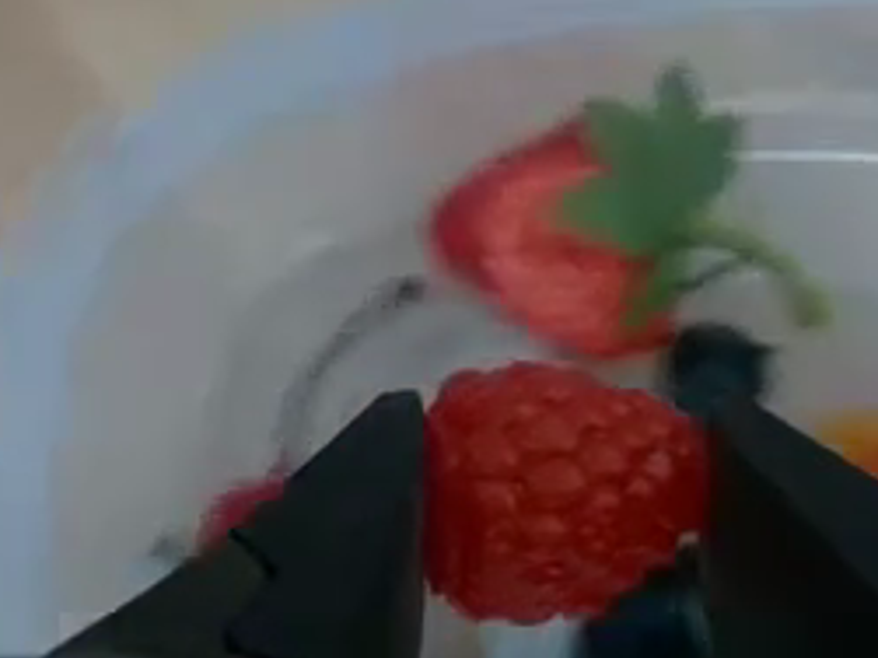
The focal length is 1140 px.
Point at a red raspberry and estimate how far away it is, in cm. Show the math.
Position in the image: (557, 491)
Edges: (568, 369), (568, 617)
Apparent span = 617 - 369 = 248 px
Physical span ≈ 2.1 cm
Distance = focal length * physical span / apparent span = 1140 * 2.1 / 248 = 9.7 cm
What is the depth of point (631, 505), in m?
0.096
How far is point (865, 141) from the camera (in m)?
0.164
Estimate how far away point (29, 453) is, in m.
0.161
